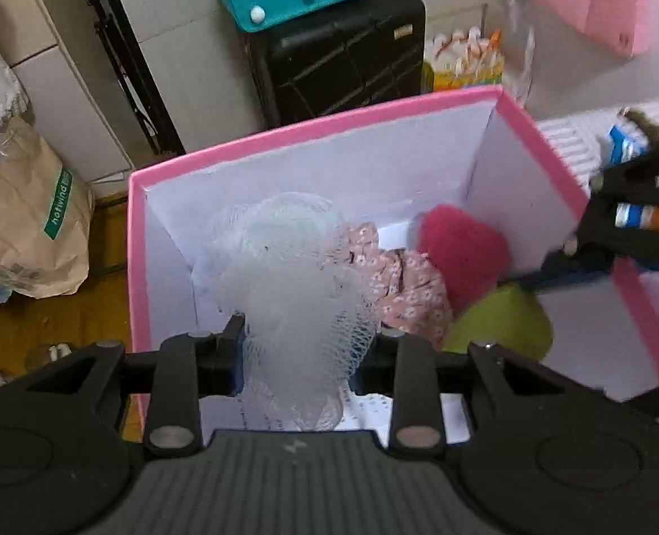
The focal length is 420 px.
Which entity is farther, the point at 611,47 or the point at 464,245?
the point at 611,47

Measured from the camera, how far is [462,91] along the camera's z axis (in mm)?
196

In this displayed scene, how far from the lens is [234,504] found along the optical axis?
0.046m

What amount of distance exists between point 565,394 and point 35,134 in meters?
0.977

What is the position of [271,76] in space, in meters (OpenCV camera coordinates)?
(-0.096, -0.328, 0.666)

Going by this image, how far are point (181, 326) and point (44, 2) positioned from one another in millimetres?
852

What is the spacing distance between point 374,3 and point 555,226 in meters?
0.649

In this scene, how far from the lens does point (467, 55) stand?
101.1 cm

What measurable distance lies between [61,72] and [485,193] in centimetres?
93.7

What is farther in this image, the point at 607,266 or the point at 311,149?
the point at 311,149

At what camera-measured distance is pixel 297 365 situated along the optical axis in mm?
112

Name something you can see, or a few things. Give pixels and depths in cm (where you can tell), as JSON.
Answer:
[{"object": "black suitcase", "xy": [339, 51], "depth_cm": 66.5}, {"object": "pink box", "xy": [317, 135], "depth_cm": 19.4}, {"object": "white mesh bath puff", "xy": [294, 276]}, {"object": "brown paper bag", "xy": [18, 220], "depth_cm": 63.8}]

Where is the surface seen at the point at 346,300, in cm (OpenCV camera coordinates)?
(0.5, 0.9, 12.2)

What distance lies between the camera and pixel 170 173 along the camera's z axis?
18.6 centimetres

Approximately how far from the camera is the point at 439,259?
0.238m

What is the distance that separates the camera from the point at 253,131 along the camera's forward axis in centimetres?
101.1

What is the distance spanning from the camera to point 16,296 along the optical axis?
979 millimetres

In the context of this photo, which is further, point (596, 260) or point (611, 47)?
point (611, 47)
